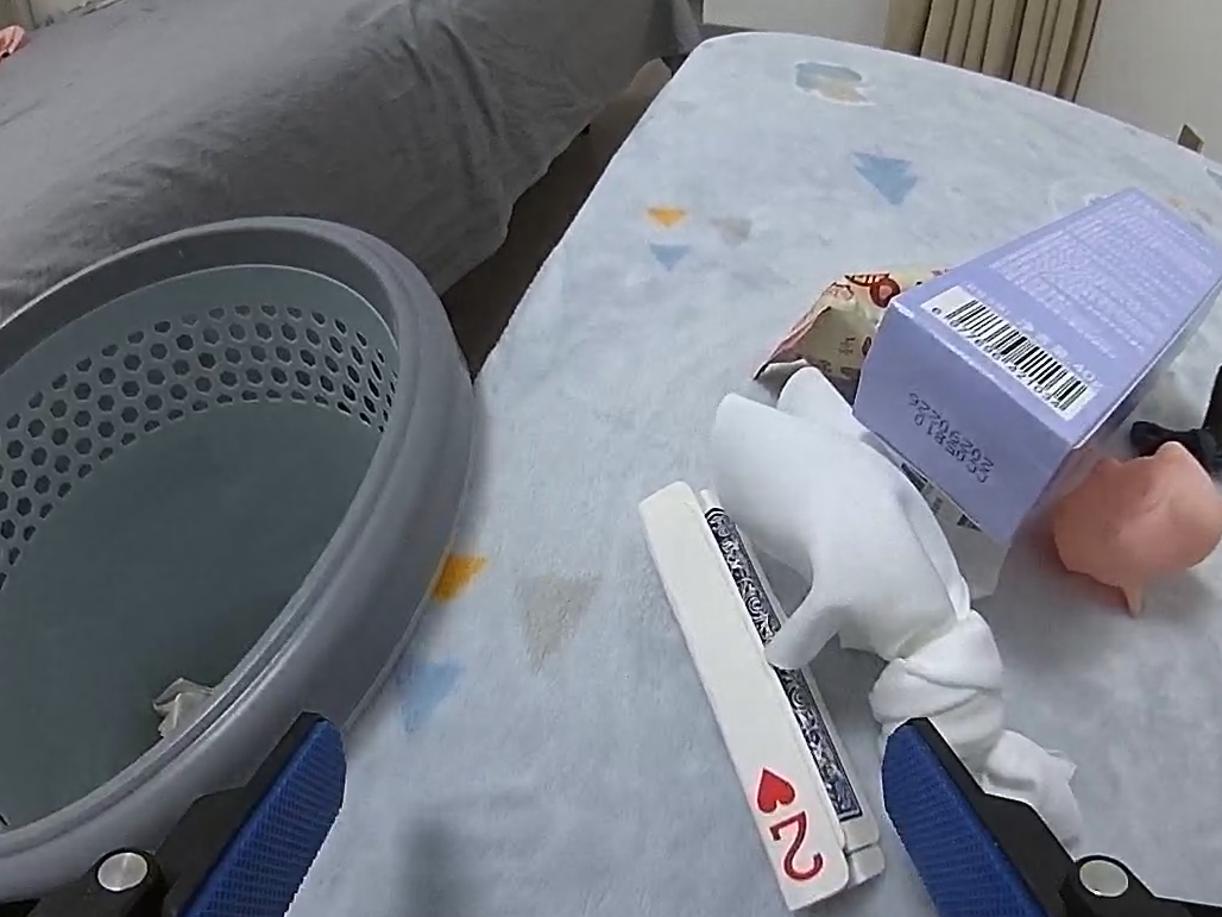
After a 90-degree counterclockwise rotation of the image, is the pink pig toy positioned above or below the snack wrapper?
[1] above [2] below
[1]
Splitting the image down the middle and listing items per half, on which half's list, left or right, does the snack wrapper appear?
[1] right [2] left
[1]
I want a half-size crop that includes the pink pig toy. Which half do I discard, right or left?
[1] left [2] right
[1]
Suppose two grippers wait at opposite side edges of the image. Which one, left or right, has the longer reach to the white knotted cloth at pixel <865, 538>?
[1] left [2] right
[1]
